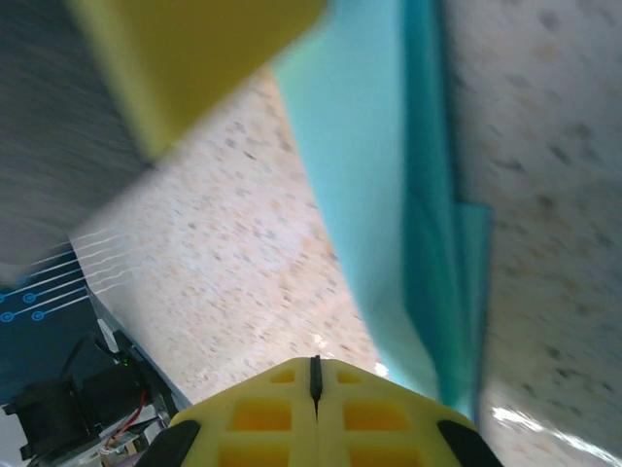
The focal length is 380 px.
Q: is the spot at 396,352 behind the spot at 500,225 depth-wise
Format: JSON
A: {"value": true}
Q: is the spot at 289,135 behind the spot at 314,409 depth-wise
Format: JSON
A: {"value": true}
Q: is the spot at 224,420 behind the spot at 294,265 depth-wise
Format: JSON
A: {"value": false}
